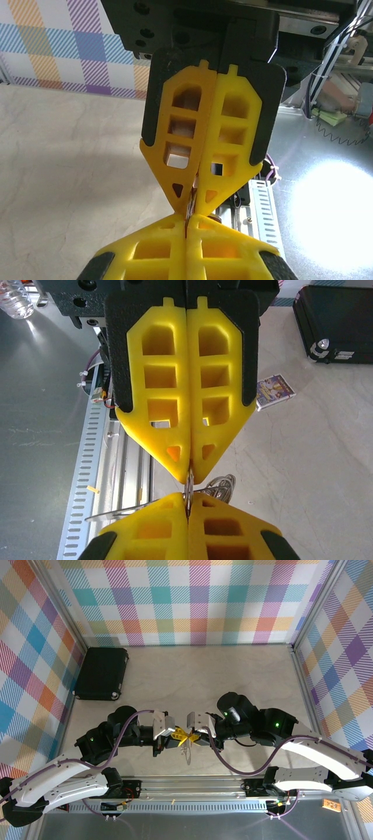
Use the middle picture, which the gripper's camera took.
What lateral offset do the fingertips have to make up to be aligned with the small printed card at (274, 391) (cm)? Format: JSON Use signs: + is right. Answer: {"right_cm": 18.3}
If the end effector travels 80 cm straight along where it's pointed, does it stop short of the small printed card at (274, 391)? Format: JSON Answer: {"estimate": false}
